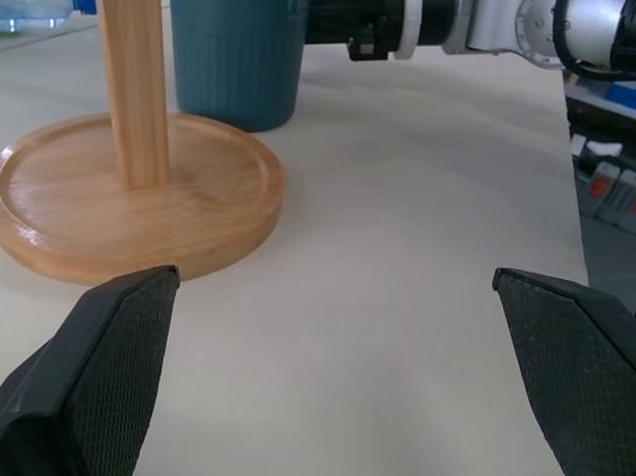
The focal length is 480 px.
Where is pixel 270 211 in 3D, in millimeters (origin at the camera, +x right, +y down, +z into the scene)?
(-22, -12, 213)

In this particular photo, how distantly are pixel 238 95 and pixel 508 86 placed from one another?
0.290 metres

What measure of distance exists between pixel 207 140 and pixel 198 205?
5.7cm

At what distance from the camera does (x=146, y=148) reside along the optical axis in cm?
19.8

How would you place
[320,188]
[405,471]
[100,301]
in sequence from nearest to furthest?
[100,301] → [405,471] → [320,188]

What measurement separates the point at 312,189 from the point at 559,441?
0.195 meters

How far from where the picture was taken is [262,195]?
8.75 inches

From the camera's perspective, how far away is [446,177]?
28.9 centimetres

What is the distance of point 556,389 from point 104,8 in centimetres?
17.3

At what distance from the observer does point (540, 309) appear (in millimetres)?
87

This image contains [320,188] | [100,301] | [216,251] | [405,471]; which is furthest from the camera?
[320,188]

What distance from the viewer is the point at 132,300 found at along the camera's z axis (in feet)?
0.251

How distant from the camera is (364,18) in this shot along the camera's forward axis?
1.061 feet

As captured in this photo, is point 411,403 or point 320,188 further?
point 320,188

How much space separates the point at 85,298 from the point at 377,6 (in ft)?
1.001

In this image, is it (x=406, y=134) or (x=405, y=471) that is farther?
(x=406, y=134)

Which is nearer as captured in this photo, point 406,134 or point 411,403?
point 411,403

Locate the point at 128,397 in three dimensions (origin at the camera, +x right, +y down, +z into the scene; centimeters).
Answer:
(-3.0, 2.5, 7.3)

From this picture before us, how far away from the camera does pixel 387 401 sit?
0.155 m

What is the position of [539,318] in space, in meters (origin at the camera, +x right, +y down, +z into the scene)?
(0.040, 0.015, 0.087)

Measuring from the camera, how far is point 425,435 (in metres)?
0.146

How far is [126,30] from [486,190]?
21.0 cm

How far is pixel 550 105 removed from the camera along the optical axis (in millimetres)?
424
